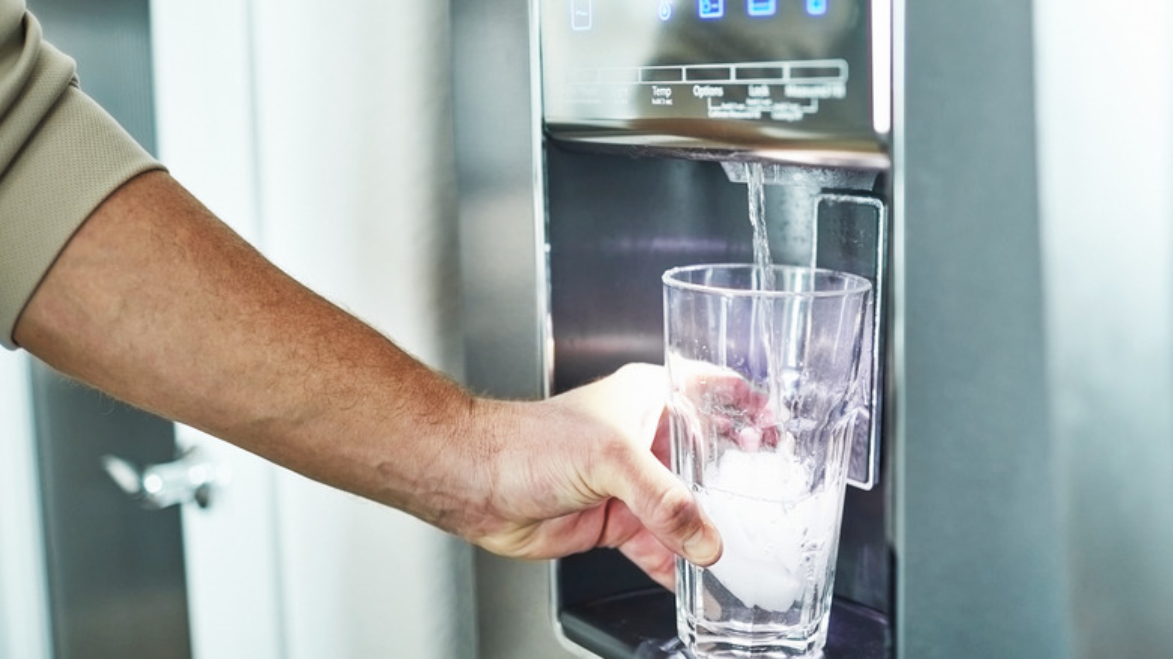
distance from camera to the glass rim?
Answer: ~86.9 cm.
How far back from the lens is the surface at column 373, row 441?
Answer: ~95.4 cm.
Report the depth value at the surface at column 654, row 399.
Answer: ~95.1 cm.
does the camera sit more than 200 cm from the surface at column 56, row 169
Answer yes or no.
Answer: No.
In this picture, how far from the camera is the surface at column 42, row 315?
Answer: ~95.2 cm.
